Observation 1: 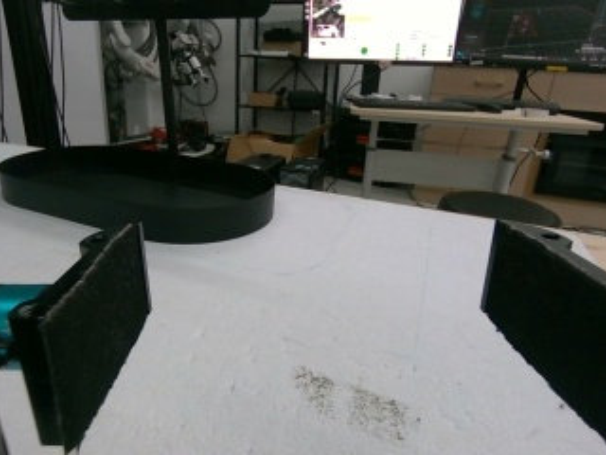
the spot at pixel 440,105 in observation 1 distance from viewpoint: 1.50 metres
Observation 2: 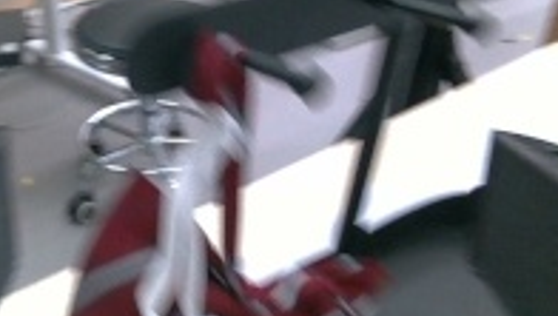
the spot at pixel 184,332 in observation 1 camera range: 0.22 metres
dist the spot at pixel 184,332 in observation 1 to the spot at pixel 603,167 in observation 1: 2.76 metres
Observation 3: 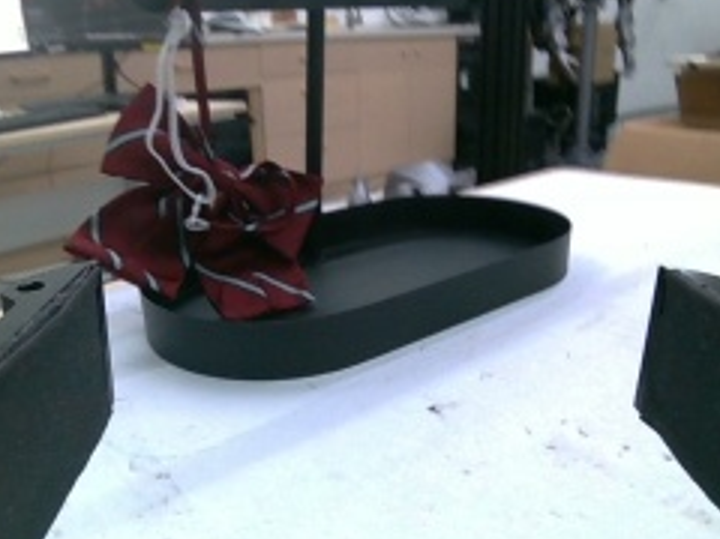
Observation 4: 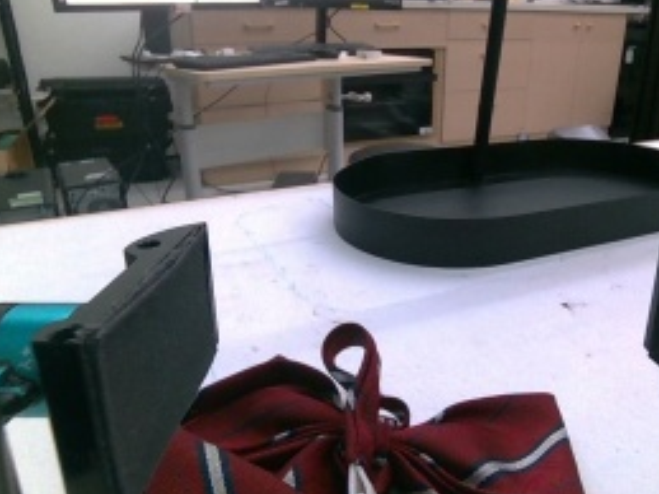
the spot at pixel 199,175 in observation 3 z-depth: 0.34 metres
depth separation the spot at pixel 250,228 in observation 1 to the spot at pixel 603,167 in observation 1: 2.02 metres
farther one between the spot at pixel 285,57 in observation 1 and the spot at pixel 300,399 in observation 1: the spot at pixel 285,57 in observation 1
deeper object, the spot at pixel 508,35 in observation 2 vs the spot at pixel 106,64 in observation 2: the spot at pixel 508,35 in observation 2
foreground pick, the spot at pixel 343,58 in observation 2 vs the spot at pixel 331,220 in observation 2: the spot at pixel 331,220 in observation 2
